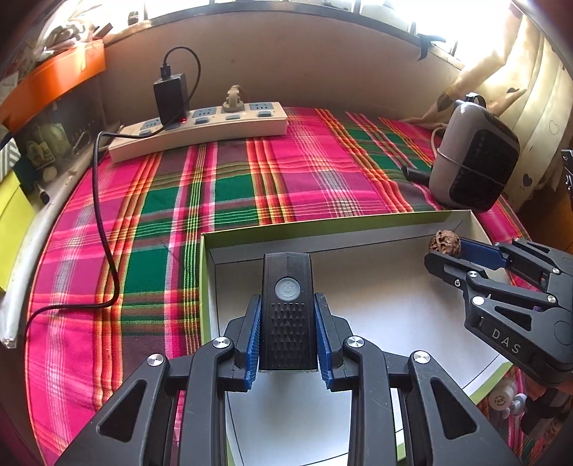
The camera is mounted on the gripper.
Give me the depth of the surface at (453, 246). Use a full sentence.
Looking through the camera, the surface at (453, 246) is about 133mm away.
What's the as-the-crow-flies distance from the surface at (203, 153) to the surface at (341, 401)? Use a full sentence.
The real-world distance between the surface at (203, 153) and the surface at (341, 401) is approximately 274mm.
closer one? the surface at (341, 401) / the surface at (203, 153)
Use a full sentence.
The nearer to the camera, of the surface at (341, 401) and the surface at (203, 153), is the surface at (341, 401).
Give me the depth of the surface at (215, 100). Tell me briefly.
The surface at (215, 100) lies at roughly 355mm from the camera.
The surface at (310, 395) or the surface at (141, 82): which one is nearer the camera? Use a full sentence.
Of the surface at (310, 395) and the surface at (141, 82), the shallower in depth is the surface at (310, 395).
